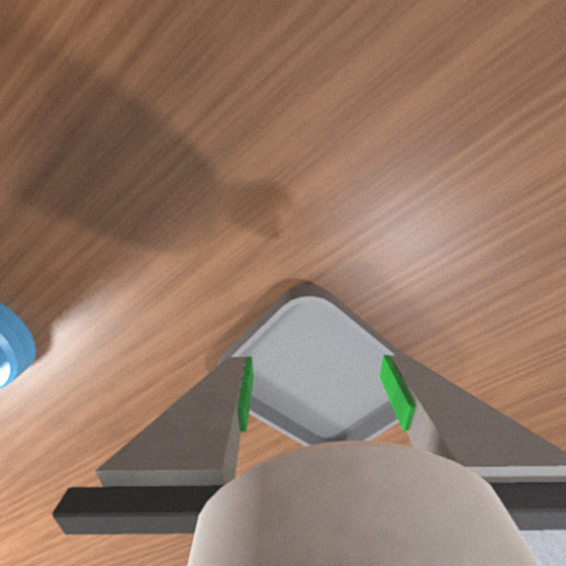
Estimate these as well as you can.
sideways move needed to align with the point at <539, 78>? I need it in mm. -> 119 millimeters to the right.
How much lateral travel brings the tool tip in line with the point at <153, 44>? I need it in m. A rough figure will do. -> 0.08 meters to the left.
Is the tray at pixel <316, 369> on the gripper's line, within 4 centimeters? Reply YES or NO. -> NO.
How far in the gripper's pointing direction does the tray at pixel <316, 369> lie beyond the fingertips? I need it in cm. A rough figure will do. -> Roughly 9 centimeters.
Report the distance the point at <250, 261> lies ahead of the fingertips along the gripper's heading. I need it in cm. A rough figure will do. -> Roughly 9 centimeters.
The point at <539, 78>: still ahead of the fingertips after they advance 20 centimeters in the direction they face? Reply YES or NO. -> NO.
